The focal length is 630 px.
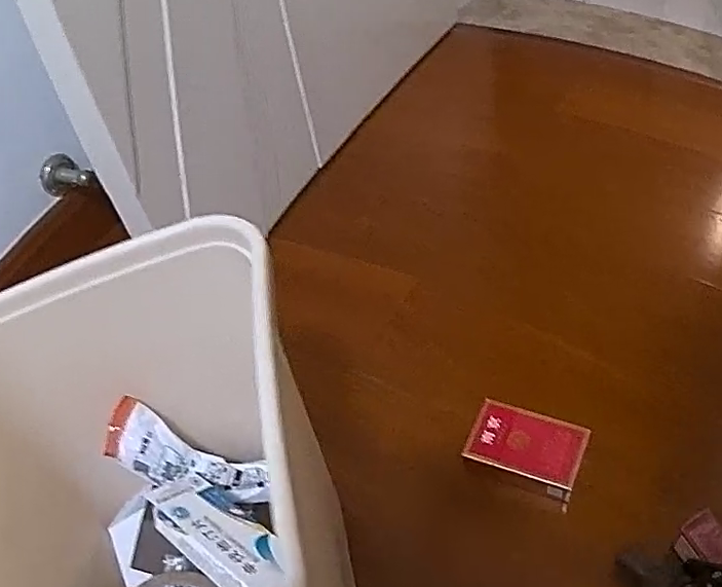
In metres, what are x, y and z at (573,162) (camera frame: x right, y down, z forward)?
(0.259, -0.175, 0.766)

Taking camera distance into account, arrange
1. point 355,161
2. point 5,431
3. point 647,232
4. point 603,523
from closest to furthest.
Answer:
point 5,431 < point 603,523 < point 647,232 < point 355,161

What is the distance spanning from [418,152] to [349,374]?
36.6 cm

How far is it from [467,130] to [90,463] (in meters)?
0.644

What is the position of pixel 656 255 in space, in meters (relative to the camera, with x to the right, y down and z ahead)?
(0.312, -0.054, 0.635)

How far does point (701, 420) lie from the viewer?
1.598 feet

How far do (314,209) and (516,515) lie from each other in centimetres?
44.7

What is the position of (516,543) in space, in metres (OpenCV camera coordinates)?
(0.117, 0.187, 0.444)

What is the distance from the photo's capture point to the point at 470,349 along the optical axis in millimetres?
577

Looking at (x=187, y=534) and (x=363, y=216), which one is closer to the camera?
(x=187, y=534)

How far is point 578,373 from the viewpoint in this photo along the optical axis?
540 mm

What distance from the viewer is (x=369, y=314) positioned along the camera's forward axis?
0.629m

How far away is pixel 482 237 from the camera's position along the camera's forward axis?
682mm

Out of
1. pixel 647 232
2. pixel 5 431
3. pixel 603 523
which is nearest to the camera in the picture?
pixel 5 431

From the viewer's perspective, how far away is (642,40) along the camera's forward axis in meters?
1.033

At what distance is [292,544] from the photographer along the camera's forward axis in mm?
205

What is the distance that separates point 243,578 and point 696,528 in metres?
0.303

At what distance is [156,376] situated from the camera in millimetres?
381

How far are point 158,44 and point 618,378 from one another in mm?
498

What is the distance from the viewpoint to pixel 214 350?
376 millimetres

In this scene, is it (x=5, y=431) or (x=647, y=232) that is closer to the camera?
(x=5, y=431)

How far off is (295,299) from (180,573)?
0.339 m
